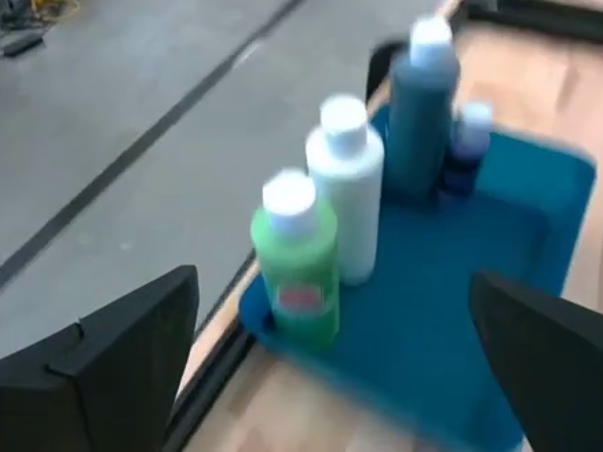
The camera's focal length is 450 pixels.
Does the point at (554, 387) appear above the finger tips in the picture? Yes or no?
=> No.
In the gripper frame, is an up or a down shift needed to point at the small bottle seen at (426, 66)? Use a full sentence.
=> For pointing at the small bottle seen at (426, 66), the required vertical shift in the tool frame is up.
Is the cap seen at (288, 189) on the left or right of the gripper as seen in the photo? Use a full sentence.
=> Relative to the end effector, the cap seen at (288, 189) falls on the left.
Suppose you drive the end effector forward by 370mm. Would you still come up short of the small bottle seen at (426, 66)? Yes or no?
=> No.
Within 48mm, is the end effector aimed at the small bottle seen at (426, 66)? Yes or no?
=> No.
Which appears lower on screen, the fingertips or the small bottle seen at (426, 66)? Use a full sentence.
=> The fingertips are lower in the photo.
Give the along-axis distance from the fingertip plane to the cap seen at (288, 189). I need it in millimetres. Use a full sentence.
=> Ignoring sideways offset, the cap seen at (288, 189) is ahead of the fingertips along the gripper's pointing direction by 121mm.
